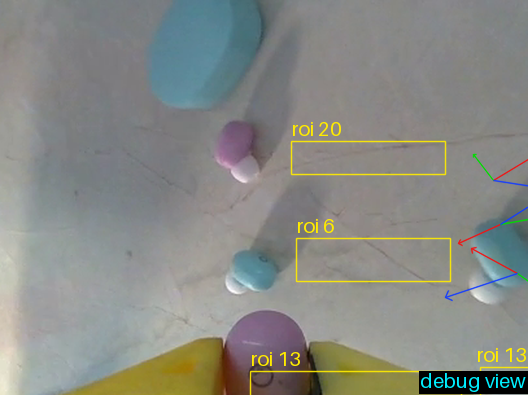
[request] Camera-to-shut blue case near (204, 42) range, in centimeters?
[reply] 20.8 centimetres.
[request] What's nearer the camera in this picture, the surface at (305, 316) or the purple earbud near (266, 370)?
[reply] The purple earbud near (266, 370).
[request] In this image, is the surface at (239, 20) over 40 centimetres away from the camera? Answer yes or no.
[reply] No.
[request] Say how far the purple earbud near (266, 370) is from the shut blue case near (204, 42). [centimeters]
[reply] 15.6 centimetres.
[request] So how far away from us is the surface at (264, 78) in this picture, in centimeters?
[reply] 22.2 centimetres.
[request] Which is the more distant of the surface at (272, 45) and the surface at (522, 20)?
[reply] The surface at (272, 45).
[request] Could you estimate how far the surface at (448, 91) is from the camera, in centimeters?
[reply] 17.4 centimetres.
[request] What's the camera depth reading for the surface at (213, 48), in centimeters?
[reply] 20.5 centimetres.
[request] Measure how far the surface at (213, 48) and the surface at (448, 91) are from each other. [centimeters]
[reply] 9.3 centimetres.
